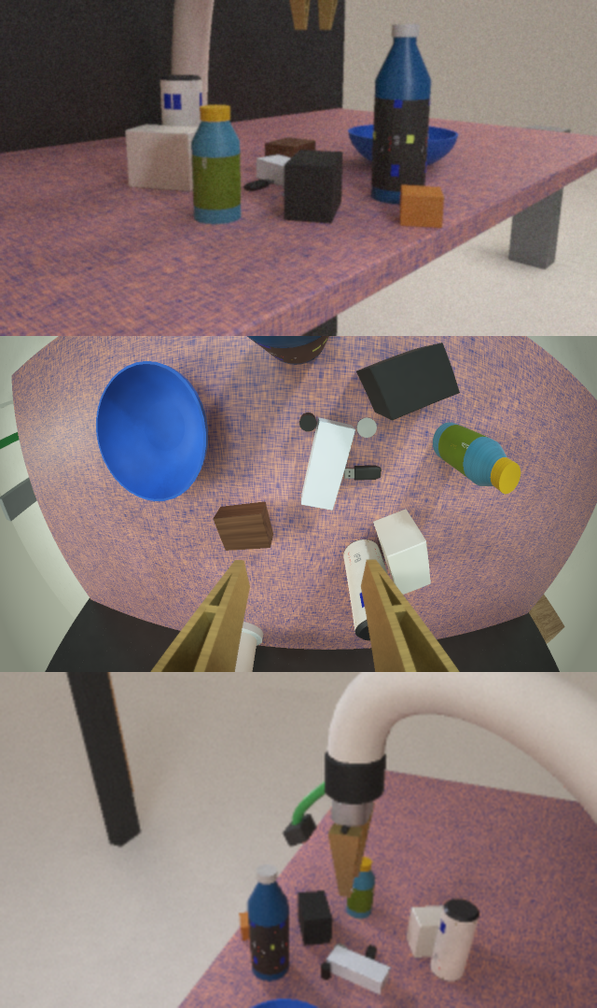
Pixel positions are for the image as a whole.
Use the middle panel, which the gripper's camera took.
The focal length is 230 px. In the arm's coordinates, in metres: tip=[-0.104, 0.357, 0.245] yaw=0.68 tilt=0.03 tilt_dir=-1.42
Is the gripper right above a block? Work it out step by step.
Block: pixel (327, 463)
Spot straight below the gripper: (307, 444)
Gap right in the picture ≈ 0.021 m
Gap up in the picture ≈ -0.013 m
Picture right, in the arm's axes = (cos(yaw), sin(yaw)) = (cos(0.68), sin(0.68)) = (0.778, 0.629)
Picture up, in the arm's axes = (-sin(yaw), cos(yaw)) = (-0.629, 0.778)
Move = gap right × picture right + gap up × picture up = 0.021 × (0.778, 0.629) + (-0.013) × (-0.629, 0.778) = (0.025, 0.003) m
New position = tip + move = (-0.104, 0.357) + (0.025, 0.003) = (-0.079, 0.360) m
Distance to move = √(0.025² + 0.003²) = 0.025 m
Lined up (within 0.02 m)? 0.025 ≥ 0.02, so no
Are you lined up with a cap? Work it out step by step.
Cap: pixel (308, 422)
Spot straight below the gripper: (307, 444)
Gap right in the picture ≈ 0.001 m
Gap up in the picture ≈ 0.030 m
Picture right, in the arm's axes = (cos(yaw), sin(yaw)) = (cos(0.68), sin(0.68)) = (0.778, 0.629)
Picture up, in the arm's axes = (-sin(yaw), cos(yaw)) = (-0.629, 0.778)
Move = gap right × picture right + gap up × picture up = 0.001 × (0.778, 0.629) + 0.030 × (-0.629, 0.778) = (-0.018, 0.024) m
New position = tip + move = (-0.104, 0.357) + (-0.018, 0.024) = (-0.122, 0.381) m
Distance to move = √((-0.018)² + 0.024²) = 0.030 m
Lined up (within 0.02 m)? 0.030 ≥ 0.02, so no
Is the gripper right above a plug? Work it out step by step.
Plug: pixel (363, 472)
Spot straight below the gripper: (307, 444)
Gap right in the picture ≈ 0.064 m
Gap up in the picture ≈ -0.030 m
Picture right, in the arm's axes = (cos(yaw), sin(yaw)) = (cos(0.68), sin(0.68)) = (0.778, 0.629)
Picture up, in the arm's axes = (-sin(yaw), cos(yaw)) = (-0.629, 0.778)
Move = gap right × picture right + gap up × picture up = 0.064 × (0.778, 0.629) + (-0.030) × (-0.629, 0.778) = (0.069, 0.017) m
New position = tip + move = (-0.104, 0.357) + (0.069, 0.017) = (-0.035, 0.374) m
Distance to move = √(0.069² + 0.017²) = 0.071 m
Lined up (within 0.02 m)? 0.071 ≥ 0.02, so no
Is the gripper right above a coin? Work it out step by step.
Coin: pixel (366, 428)
Spot straight below the gripper: (307, 444)
Gap right in the picture ≈ 0.066 m
Gap up in the picture ≈ 0.021 m
Picture right, in the arm's axes = (cos(yaw), sin(yaw)) = (cos(0.68), sin(0.68)) = (0.778, 0.629)
Picture up, in the arm's axes = (-sin(yaw), cos(yaw)) = (-0.629, 0.778)
Move = gap right × picture right + gap up × picture up = 0.066 × (0.778, 0.629) + 0.021 × (-0.629, 0.778) = (0.038, 0.058) m
New position = tip + move = (-0.104, 0.357) + (0.038, 0.058) = (-0.066, 0.415) m
Distance to move = √(0.038² + 0.058²) = 0.069 m
Lined up (within 0.02 m)? 0.069 ≥ 0.02, so no
